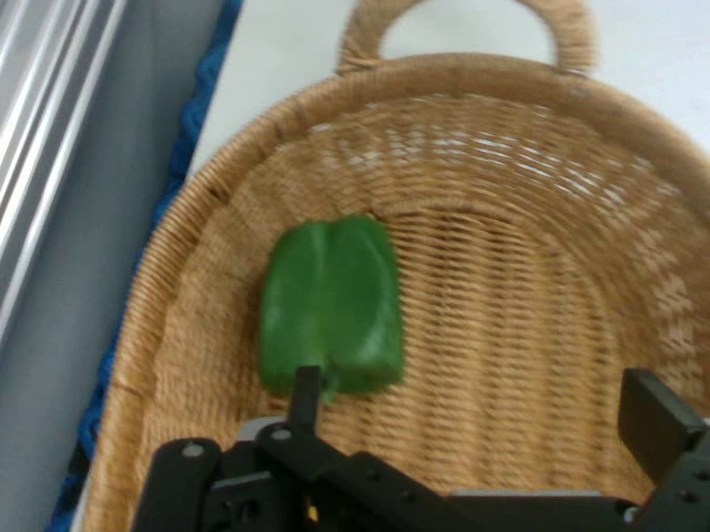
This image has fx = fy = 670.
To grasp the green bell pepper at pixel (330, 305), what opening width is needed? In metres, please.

Just about 0.059 m.

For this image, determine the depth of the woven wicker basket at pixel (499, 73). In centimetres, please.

Approximately 29.7 cm.

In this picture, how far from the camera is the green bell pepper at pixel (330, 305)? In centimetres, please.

Depth: 28.2 cm.

